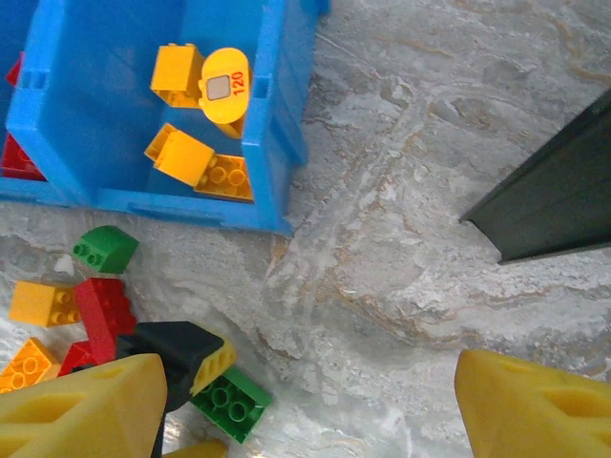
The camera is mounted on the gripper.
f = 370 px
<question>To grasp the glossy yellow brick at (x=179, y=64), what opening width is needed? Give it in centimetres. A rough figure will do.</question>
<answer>4 cm</answer>
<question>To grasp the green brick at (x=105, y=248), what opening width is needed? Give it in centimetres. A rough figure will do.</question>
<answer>4 cm</answer>
